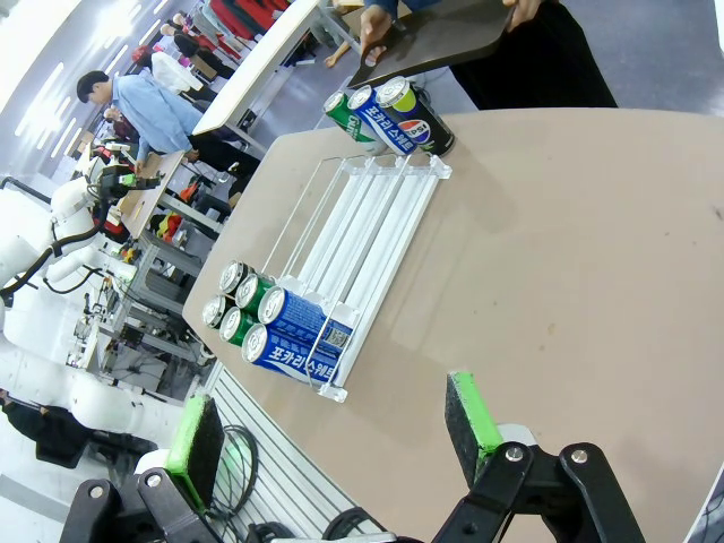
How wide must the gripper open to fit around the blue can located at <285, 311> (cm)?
5.1 cm

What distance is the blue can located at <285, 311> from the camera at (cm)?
49.7 cm

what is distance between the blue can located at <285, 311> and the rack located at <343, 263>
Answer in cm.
19.6 cm

